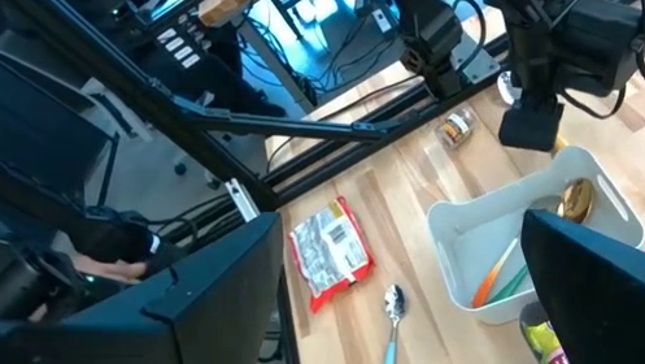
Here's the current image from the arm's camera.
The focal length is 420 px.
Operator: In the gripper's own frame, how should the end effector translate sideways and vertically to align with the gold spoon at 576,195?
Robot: 22.4 cm to the right / 14.9 cm down
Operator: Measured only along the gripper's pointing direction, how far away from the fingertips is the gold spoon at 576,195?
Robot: Approx. 34.1 cm
